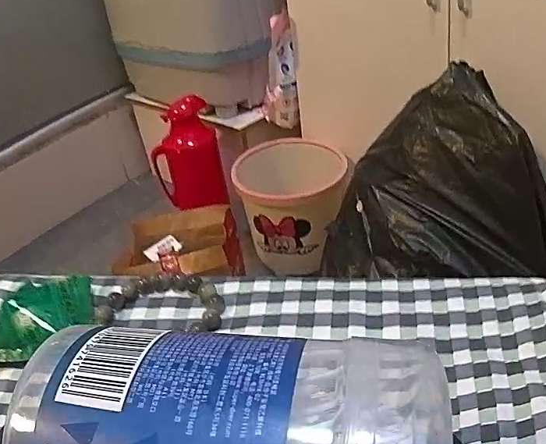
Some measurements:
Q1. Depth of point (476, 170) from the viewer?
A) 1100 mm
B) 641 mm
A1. B)

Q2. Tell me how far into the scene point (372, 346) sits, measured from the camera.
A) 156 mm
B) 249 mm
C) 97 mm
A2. C)

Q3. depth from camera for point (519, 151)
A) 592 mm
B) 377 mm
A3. A)

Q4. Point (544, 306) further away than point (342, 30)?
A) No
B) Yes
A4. A)

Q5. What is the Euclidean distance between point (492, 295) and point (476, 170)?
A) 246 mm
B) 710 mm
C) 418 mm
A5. C)

